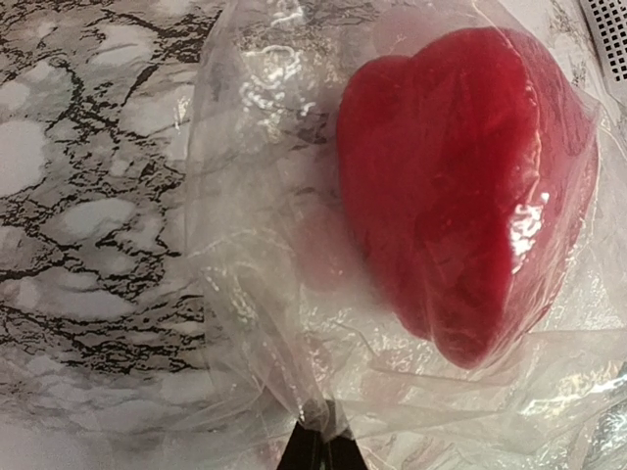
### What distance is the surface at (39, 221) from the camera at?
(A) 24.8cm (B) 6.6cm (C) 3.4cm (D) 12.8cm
B

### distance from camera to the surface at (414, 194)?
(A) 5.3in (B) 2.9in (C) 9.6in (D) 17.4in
B

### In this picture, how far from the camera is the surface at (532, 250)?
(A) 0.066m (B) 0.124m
A

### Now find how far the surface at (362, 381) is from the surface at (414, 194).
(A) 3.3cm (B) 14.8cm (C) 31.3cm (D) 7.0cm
D

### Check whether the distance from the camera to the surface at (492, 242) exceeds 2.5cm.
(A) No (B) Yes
B

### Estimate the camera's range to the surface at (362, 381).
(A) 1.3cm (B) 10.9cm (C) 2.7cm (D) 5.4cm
B

